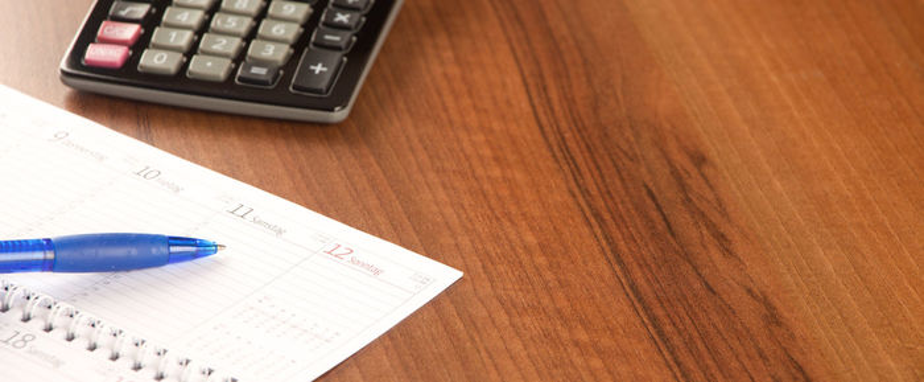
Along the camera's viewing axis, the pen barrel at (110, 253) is 547 mm out.
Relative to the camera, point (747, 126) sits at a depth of 625 mm.
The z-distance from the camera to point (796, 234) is 578 mm.
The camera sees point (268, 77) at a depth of 615 mm.
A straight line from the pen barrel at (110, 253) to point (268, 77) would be 102 mm long.
